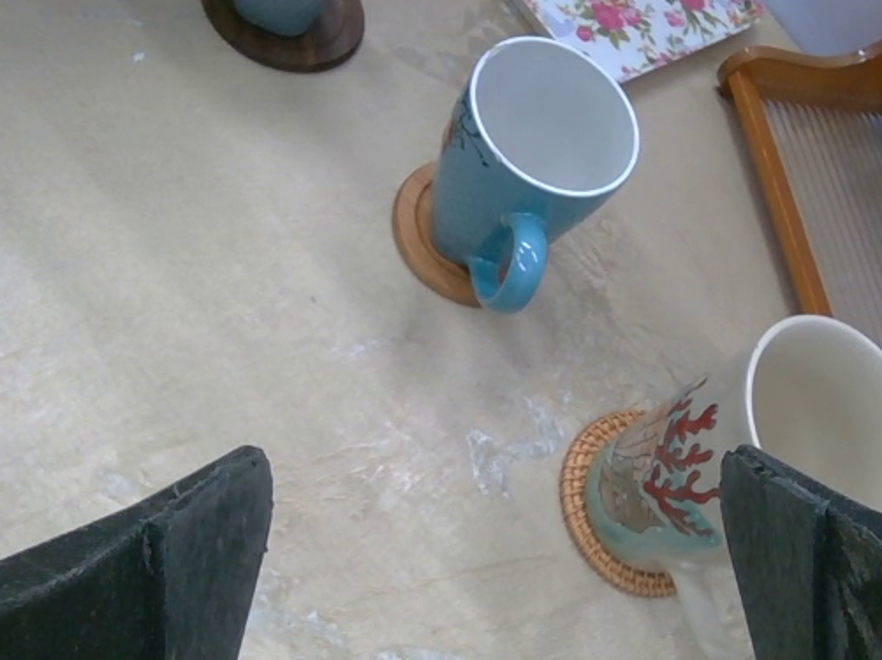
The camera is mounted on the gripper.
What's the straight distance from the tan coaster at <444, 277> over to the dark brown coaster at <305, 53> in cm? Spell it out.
Fifteen centimetres
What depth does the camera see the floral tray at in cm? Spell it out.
Fifty-five centimetres
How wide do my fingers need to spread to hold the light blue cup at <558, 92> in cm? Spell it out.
Seven centimetres
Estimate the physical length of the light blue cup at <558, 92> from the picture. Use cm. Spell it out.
Twelve centimetres
